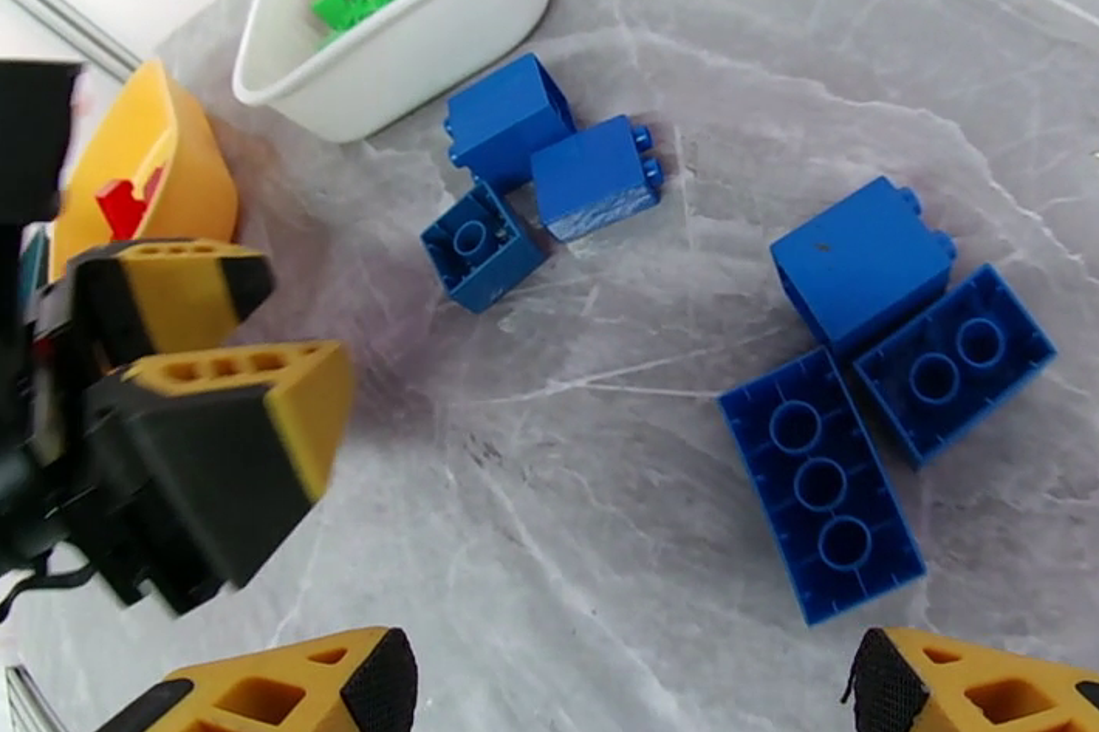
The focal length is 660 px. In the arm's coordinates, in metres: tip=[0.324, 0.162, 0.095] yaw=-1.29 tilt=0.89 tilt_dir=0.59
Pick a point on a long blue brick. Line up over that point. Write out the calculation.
Long blue brick: at (821, 488)
Going straight down, the gripper lands at: (746, 622)
Error right in the picture ≈ 0.024 m
Error up in the picture ≈ 0.035 m
Picture right, in the arm's axes = (cos(yaw), sin(yaw)) = (cos(-1.29), sin(-1.29)) = (0.277, -0.961)
Picture up, in the arm's axes = (-sin(yaw), cos(yaw)) = (0.961, 0.277)
Move = error right × picture right + error up × picture up = 0.024 × (0.277, -0.961) + 0.035 × (0.961, 0.277) = (0.040, -0.013) m
Target = tip + move = (0.324, 0.162) + (0.040, -0.013) = (0.364, 0.149) m
Distance to move = √(0.040² + (-0.013)²) = 0.042 m
Already lined up (within 0.02 m)? 0.042 ≥ 0.02, so no
